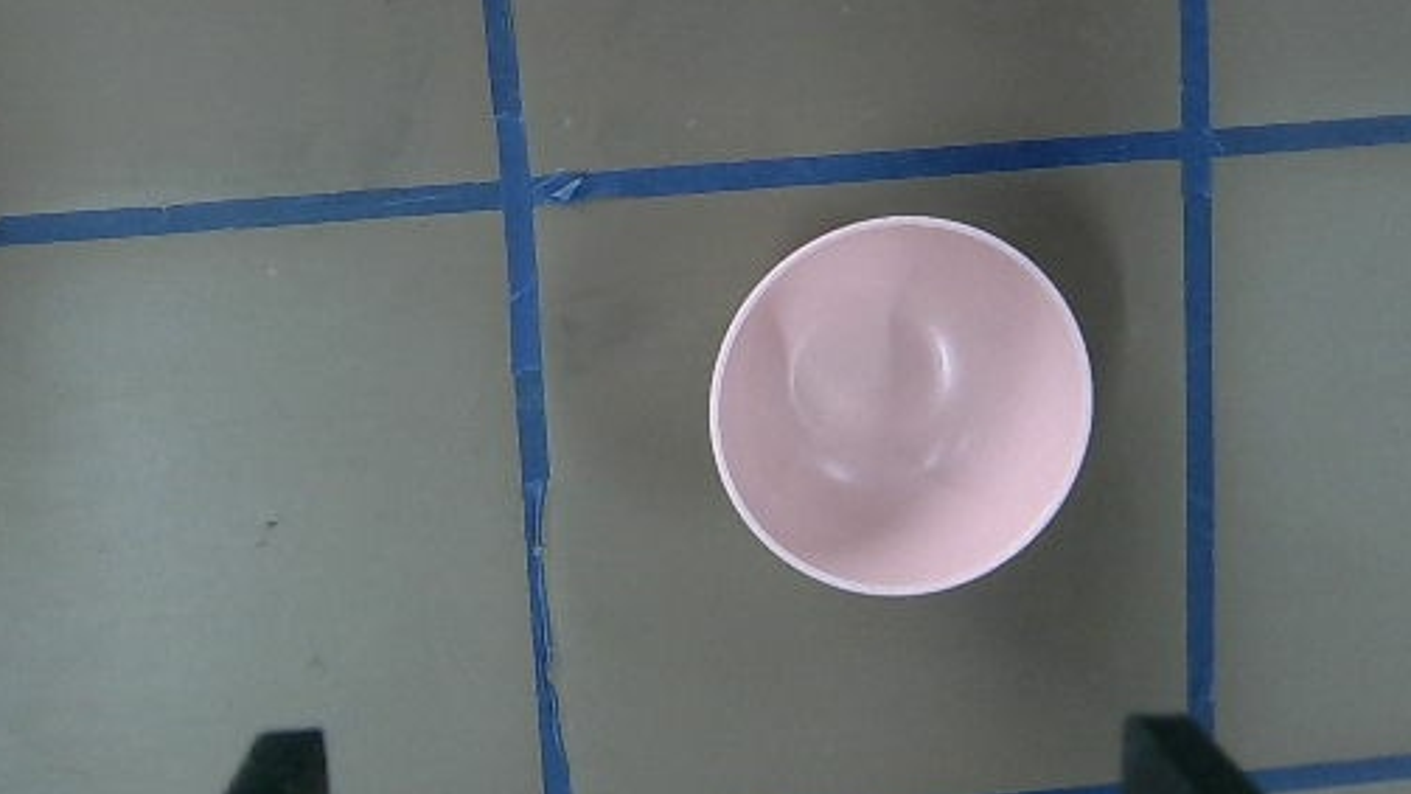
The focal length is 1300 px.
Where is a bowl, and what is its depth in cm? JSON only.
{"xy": [904, 380], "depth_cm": 44.6}
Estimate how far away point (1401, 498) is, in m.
0.47
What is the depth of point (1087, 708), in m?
0.47
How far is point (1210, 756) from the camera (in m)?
0.13
